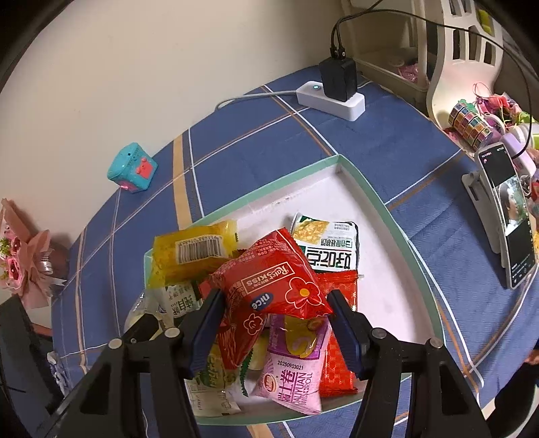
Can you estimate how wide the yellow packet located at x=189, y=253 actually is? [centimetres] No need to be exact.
5 centimetres.

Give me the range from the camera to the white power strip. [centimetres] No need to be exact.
27 centimetres.

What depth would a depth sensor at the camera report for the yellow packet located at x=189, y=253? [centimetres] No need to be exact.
18 centimetres.

